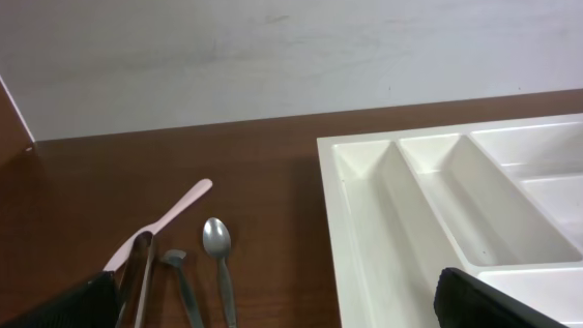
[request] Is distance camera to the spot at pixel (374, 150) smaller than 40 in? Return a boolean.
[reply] true
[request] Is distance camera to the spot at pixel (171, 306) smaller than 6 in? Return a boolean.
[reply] false
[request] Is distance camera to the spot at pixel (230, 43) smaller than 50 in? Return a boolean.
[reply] true
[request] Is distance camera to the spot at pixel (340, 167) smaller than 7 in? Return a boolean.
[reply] false
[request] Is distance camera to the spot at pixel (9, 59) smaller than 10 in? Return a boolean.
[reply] false
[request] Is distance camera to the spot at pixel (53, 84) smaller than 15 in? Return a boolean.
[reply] false
